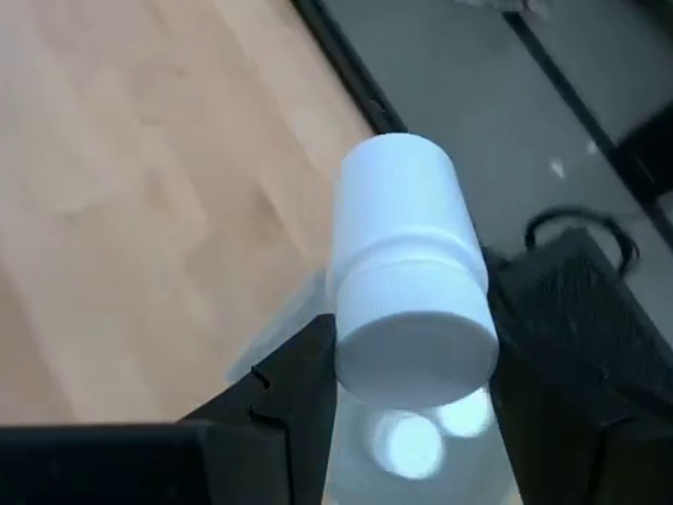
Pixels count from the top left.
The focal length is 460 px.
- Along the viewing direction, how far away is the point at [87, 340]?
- 32.6 centimeters
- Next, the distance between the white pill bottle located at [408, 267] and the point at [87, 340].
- 30.5 centimeters
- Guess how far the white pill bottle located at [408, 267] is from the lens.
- 9.3 centimeters
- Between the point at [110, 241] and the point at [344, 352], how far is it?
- 30.9 centimeters
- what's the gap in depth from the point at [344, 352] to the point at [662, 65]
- 148.4 centimeters
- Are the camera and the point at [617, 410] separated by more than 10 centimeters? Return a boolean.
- False
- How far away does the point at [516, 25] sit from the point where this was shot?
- 154.0 centimeters
